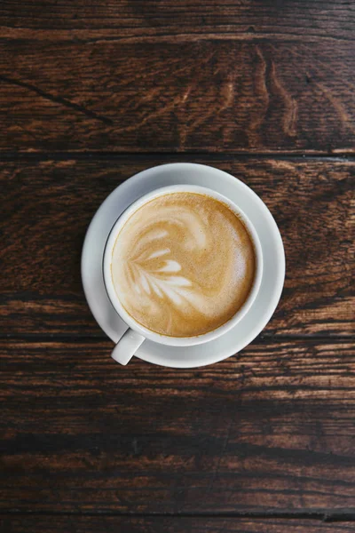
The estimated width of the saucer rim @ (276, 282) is 6.0 in.
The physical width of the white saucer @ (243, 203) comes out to 5.9 in.
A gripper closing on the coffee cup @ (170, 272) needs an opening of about 4.4 in.
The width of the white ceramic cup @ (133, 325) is 4.2 in.
